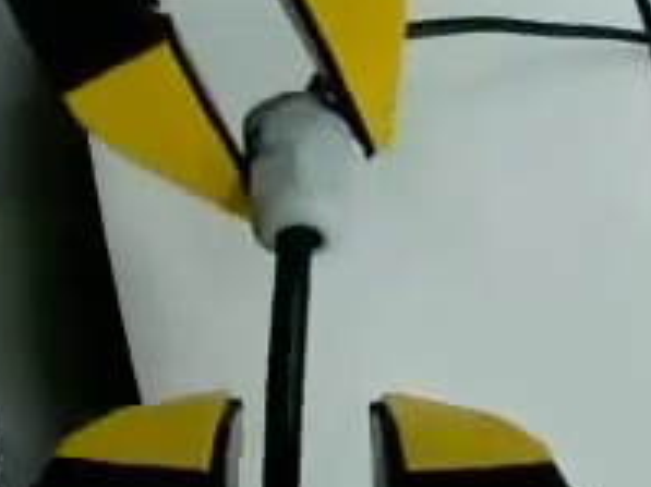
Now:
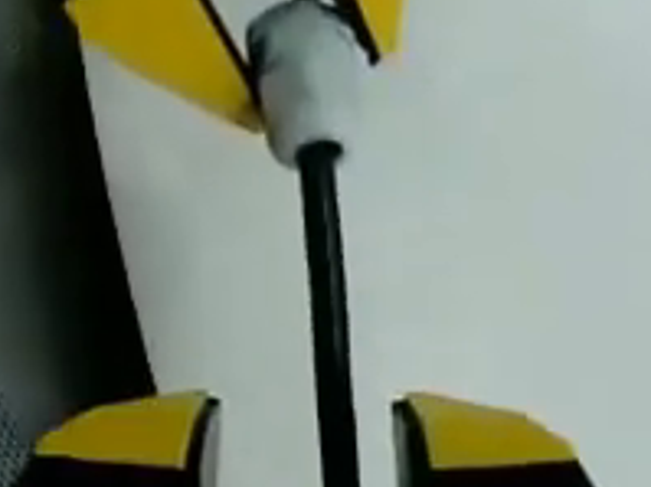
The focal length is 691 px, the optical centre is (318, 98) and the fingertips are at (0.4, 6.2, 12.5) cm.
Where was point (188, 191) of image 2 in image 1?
[181, 248]
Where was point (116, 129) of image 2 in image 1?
[113, 189]
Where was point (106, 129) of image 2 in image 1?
[104, 185]
